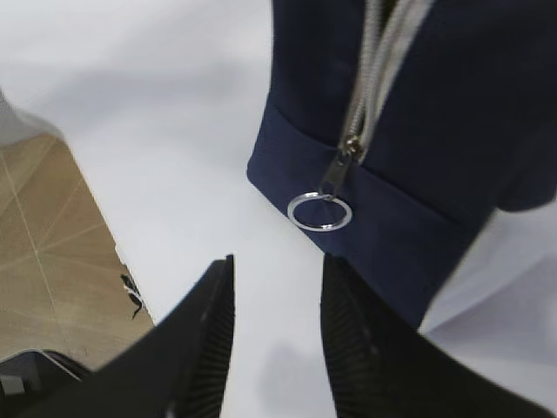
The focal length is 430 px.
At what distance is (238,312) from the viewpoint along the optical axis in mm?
236

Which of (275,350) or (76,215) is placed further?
(76,215)

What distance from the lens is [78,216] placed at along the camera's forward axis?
1139mm

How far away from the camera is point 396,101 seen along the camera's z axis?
13.7 centimetres

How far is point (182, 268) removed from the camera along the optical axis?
0.817ft

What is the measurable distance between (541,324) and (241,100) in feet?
0.81

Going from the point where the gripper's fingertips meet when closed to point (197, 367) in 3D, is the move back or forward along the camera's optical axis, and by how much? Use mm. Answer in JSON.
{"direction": "back", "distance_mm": 50}

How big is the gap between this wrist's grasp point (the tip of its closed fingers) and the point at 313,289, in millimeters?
130

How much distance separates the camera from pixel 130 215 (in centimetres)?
26.8

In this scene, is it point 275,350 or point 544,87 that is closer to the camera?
point 544,87

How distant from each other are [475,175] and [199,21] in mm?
330

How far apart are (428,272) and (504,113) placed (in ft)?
0.26

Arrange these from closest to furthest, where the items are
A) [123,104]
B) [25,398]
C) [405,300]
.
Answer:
[405,300], [123,104], [25,398]

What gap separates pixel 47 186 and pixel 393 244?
4.028 feet

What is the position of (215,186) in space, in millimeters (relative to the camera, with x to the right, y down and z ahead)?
(-44, -4, 285)

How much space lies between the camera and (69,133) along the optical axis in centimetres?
30.5

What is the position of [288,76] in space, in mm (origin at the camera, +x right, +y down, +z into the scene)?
(3, -47, 173)

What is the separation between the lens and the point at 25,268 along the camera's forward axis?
41.07 inches

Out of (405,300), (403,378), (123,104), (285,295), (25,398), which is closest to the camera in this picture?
(403,378)

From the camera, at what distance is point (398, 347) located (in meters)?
0.07

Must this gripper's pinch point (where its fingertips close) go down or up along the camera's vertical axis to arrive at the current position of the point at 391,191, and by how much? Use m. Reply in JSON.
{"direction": "up", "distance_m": 0.026}

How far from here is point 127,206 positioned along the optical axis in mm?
272

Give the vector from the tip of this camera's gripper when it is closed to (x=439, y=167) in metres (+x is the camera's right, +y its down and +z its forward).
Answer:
(0.054, -0.034, 0.022)

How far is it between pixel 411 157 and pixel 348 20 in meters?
0.05

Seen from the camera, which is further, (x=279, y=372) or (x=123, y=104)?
(x=123, y=104)

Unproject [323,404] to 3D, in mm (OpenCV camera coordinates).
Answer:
(21, 104, 211)

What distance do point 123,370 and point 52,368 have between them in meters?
0.88
